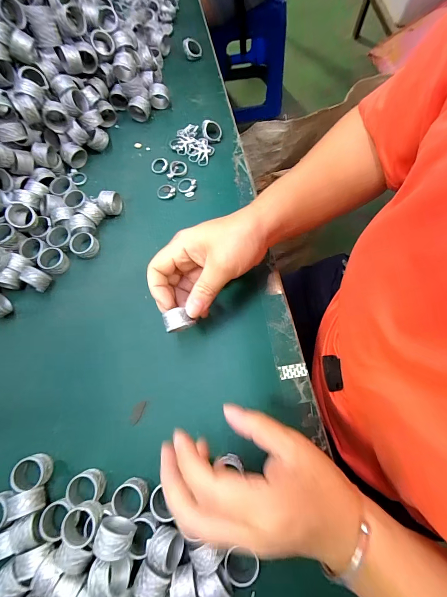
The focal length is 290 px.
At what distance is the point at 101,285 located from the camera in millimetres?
336

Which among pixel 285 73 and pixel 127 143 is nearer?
pixel 127 143

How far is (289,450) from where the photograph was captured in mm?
201

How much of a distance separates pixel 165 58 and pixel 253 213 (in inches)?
14.21

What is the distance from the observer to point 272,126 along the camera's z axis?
0.501 meters

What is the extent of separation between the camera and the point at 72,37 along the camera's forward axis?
0.348 m

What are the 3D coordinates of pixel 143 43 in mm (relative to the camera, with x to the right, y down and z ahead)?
(-116, -371, 416)

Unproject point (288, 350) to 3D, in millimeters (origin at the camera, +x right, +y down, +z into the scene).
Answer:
(67, 53, 304)

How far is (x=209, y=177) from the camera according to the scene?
1.222 feet

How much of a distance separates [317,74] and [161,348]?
143.1 cm

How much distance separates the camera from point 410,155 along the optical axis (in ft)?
0.744

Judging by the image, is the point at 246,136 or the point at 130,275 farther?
the point at 246,136

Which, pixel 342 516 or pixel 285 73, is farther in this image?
pixel 285 73

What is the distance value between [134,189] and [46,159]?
108 mm

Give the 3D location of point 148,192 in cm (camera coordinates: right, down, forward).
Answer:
(-9.6, -13.7, 37.5)

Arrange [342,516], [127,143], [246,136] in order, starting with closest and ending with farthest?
[342,516] < [127,143] < [246,136]

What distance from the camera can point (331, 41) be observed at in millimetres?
1206

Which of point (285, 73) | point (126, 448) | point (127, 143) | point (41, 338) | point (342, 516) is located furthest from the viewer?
point (285, 73)

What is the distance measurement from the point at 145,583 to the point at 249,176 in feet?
1.330

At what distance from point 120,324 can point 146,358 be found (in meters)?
0.048

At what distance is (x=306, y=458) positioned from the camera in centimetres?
19.9

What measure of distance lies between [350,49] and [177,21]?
1174 mm

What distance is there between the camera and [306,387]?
0.293 metres
